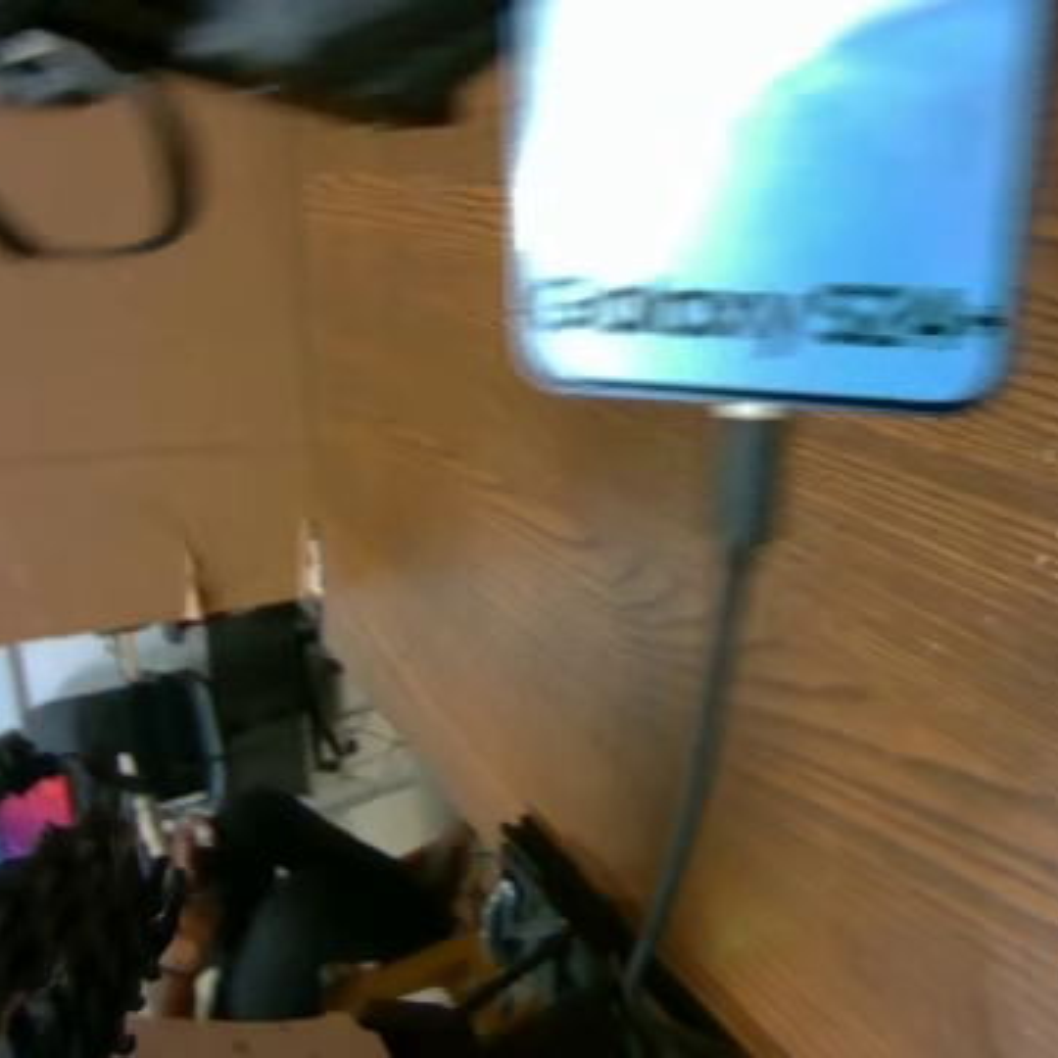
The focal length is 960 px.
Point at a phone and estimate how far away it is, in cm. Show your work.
Position in the image: (777, 148)
Edges: (512, 205), (1027, 205)
Span in pixels = 1027 − 512 = 515 px
Real span ≈ 7.6 cm
Distance = focal length × real span ÷ span in pixels = 960 × 7.6 ÷ 515 = 14.2 cm
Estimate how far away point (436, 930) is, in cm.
196.9
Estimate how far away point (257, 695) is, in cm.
362.3
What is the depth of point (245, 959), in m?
1.666
